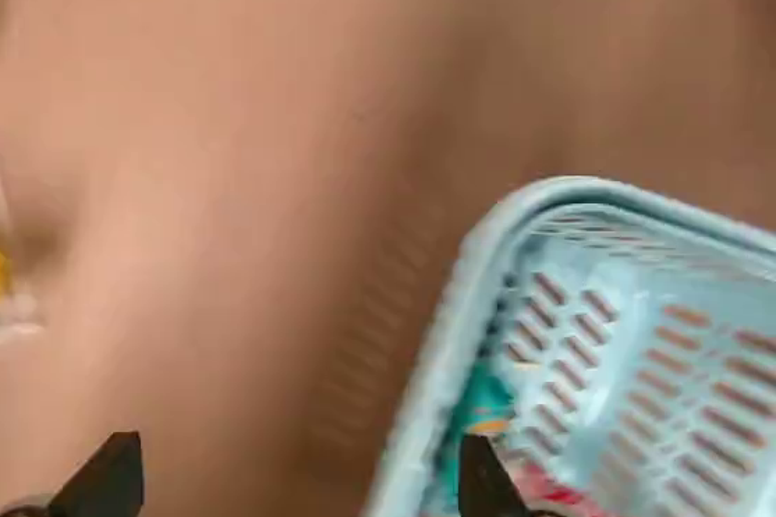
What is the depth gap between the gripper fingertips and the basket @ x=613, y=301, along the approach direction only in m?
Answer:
Approx. 0.294 m.
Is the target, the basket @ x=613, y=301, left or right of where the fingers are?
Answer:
Right.
